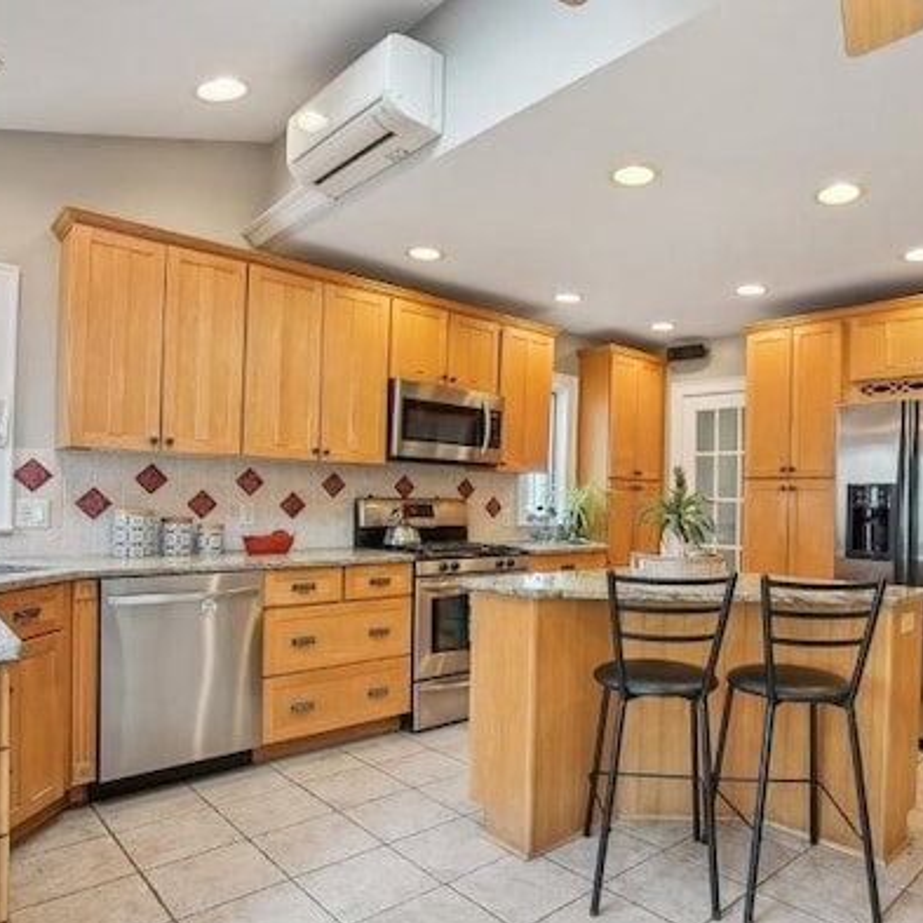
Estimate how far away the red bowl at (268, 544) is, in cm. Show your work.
Edge pixels: (243, 547), (294, 540)
Physical size ≈ 25.8 cm
Apparent size = sqrt((294 - 243)^2 + (547 - 540)^2) = 51 px
Focal length ≈ 750 px
Distance from the camera = focal length * physical size / apparent size = 750 * 25.8 / 51 = 379.4 cm
